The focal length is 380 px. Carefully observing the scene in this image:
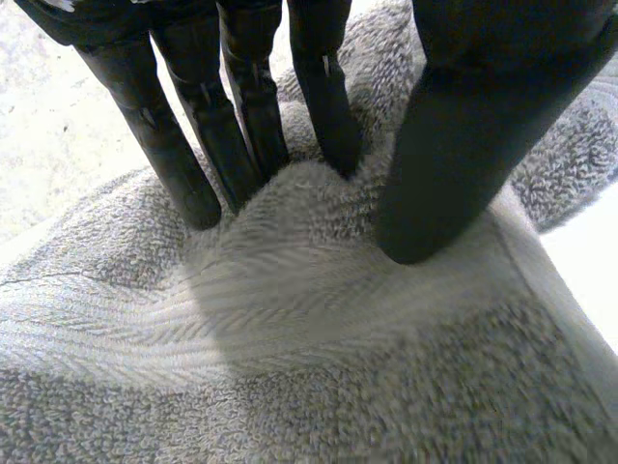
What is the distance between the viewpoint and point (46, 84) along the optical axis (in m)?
0.53

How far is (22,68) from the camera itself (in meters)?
0.52

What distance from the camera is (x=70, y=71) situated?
0.54 meters

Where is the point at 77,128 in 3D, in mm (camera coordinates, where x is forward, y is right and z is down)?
(565, -349, -161)

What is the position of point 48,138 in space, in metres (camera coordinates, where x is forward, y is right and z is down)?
(0.554, -0.386, -0.142)

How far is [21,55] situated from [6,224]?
0.804ft

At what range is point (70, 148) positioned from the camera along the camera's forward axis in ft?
1.87

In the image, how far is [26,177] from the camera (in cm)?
55.9

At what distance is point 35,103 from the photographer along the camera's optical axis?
1.756ft

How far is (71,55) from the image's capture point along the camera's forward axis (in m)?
0.54

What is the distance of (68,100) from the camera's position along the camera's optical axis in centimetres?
54.9

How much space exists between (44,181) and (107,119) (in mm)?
133

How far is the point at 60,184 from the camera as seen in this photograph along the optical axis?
579 millimetres

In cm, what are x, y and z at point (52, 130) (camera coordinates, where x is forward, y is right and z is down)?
(55.3, -37.9, -15.4)
